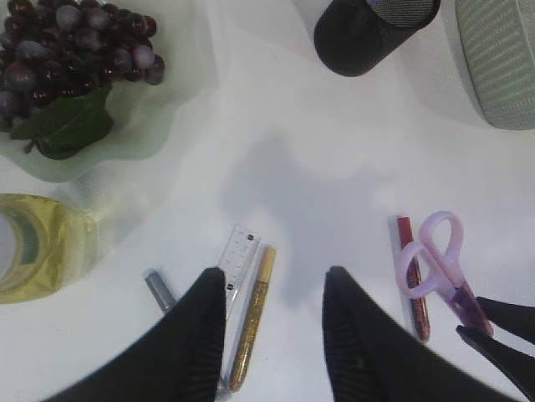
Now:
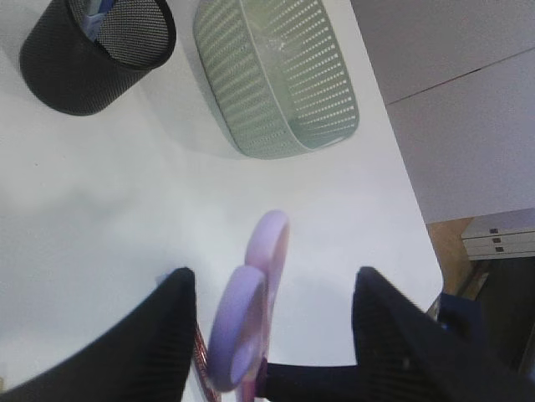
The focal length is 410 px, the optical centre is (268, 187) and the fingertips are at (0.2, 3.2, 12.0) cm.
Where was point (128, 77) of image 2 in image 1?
[396, 39]
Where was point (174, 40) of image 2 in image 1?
[438, 3]
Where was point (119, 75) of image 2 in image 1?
[388, 38]
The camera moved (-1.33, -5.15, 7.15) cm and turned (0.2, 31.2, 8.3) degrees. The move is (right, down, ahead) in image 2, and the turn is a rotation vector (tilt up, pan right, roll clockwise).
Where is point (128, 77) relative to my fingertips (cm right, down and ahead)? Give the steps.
In image 1: (396, 39)
Lens distortion: small
With the camera's turn undone = (396, 39) rotated by (-0.2, -31.2, -8.3) degrees = (145, 41)
Shift in y = 41 - 77 = -36 px
Pixels from centre = 41 - 187 = -146 px
Depth = (focal length * move down - pixels from centre * move ahead) / shift = (410 * (-5.15) - (-146) * 7.15) / (-36) = (-2111.5 - (-1043.9)) / (-36) = -1067.6 / (-36) = 29.7 cm
Right of the camera = (x - centre x) * depth / focal length = (128 - 268) * 29.7 / 410 = -10.1 cm
Down from the camera = (y - centre y) * depth / focal length = (77 - 187) * 29.7 / 410 = -8.0 cm
From the fingertips = (right, down, depth) - fingertips = (-10.1, -8.0, 29.7) - (0.2, 3.2, 12.0) = (-10.3, -11.2, 17.7) cm
Between the fingers? no
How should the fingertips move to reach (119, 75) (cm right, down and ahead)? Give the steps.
In image 1: (388, 38)
Lens distortion: small
With the camera's turn undone = (388, 38) rotated by (-0.2, -31.2, -8.3) degrees = (137, 39)
Shift in y = 39 - 75 = -36 px
Pixels from centre = 39 - 187 = -148 px
Depth = (focal length * move down - pixels from centre * move ahead) / shift = (410 * (-5.15) - (-148) * 7.15) / (-36) = (-2111.5 - (-1058.2)) / (-36) = -1053.3 / (-36) = 29.3 cm
Right of the camera = (x - centre x) * depth / focal length = (119 - 268) * 29.3 / 410 = -10.6 cm
Down from the camera = (y - centre y) * depth / focal length = (75 - 187) * 29.3 / 410 = -8.0 cm
From the fingertips = (right, down, depth) - fingertips = (-10.6, -8.0, 29.3) - (0.2, 3.2, 12.0) = (-10.8, -11.2, 17.3) cm
Between the fingers? no
